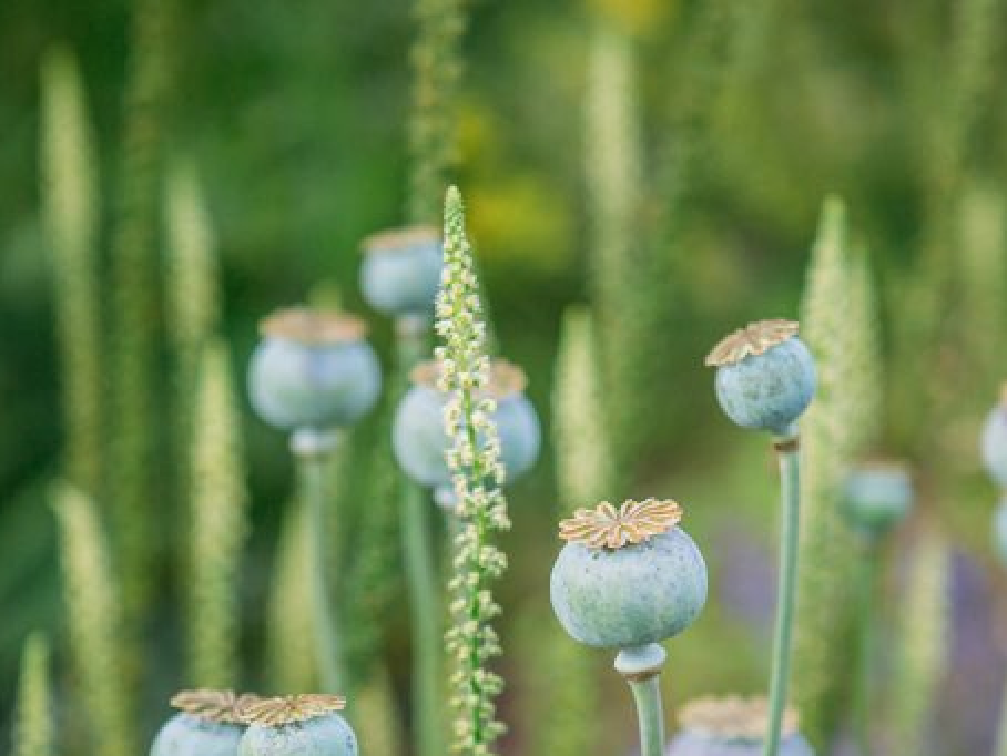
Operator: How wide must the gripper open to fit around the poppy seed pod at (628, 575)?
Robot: roughly 4 cm
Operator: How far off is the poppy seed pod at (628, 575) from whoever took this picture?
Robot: roughly 66 cm
